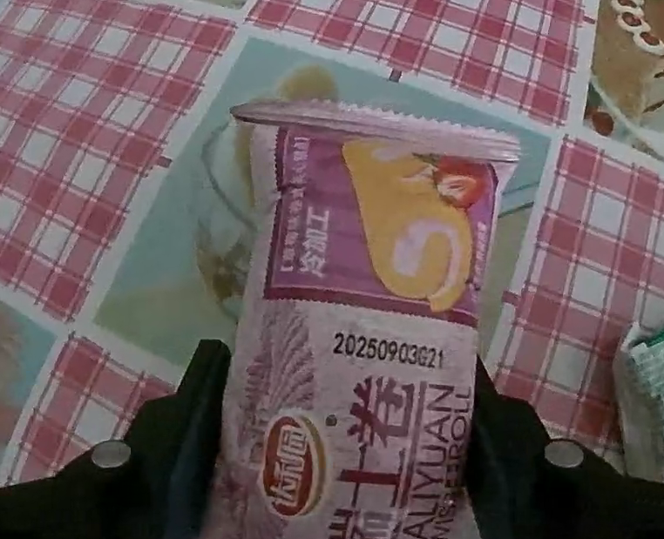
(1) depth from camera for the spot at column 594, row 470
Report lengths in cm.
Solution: roughly 7.3 centimeters
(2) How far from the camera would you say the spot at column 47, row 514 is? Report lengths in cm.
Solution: roughly 6.7 centimeters
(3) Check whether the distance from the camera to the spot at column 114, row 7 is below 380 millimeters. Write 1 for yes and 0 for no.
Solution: 1
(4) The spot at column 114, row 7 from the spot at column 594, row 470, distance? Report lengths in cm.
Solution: roughly 22.5 centimeters
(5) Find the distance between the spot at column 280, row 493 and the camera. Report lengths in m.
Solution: roughly 0.083 meters
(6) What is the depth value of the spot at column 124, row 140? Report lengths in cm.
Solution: roughly 17.1 centimeters
